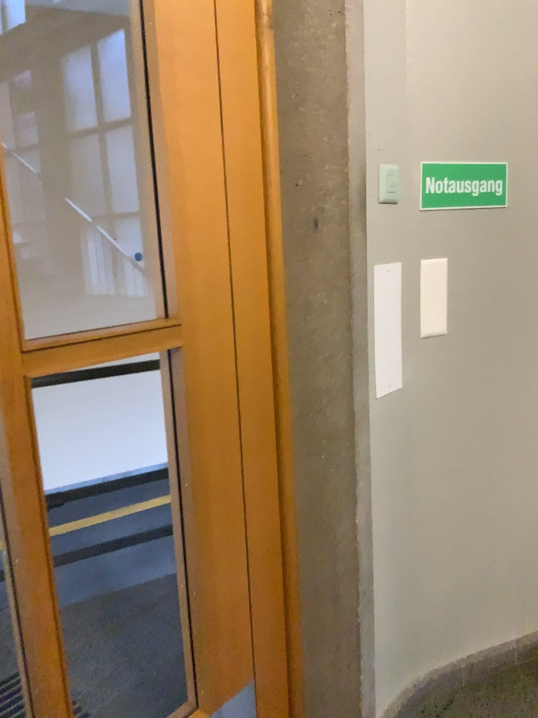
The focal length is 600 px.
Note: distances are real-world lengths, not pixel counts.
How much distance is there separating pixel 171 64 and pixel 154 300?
0.44 metres

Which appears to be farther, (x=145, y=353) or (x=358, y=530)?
(x=358, y=530)

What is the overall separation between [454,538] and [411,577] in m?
0.18

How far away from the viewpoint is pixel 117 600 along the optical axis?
2373mm

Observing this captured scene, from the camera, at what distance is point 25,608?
101 cm

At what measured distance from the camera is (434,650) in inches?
71.8

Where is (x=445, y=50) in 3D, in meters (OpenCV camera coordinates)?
(0.45, -0.76, 1.52)

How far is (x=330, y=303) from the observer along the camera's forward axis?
1.35 metres

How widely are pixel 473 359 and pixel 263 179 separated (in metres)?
0.82

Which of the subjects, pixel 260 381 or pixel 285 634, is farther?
pixel 285 634

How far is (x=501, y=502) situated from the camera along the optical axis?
1.85 m

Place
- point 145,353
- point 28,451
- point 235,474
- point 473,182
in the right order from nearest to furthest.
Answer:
point 28,451
point 145,353
point 235,474
point 473,182

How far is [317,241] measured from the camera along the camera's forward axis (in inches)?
52.6

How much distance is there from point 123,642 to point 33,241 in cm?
166

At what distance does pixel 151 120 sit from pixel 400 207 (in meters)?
0.68

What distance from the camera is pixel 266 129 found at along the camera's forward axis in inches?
51.8

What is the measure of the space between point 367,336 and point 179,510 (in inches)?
22.4

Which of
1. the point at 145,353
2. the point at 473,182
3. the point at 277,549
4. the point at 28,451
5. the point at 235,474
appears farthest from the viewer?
the point at 473,182

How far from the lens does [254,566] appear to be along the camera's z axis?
1471 millimetres

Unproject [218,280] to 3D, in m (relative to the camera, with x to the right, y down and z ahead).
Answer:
(-0.11, -0.15, 1.28)

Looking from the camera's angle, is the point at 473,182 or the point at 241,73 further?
the point at 473,182

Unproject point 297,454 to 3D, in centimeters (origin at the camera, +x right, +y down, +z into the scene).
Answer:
(7, 25, 146)

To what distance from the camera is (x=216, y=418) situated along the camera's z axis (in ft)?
4.32
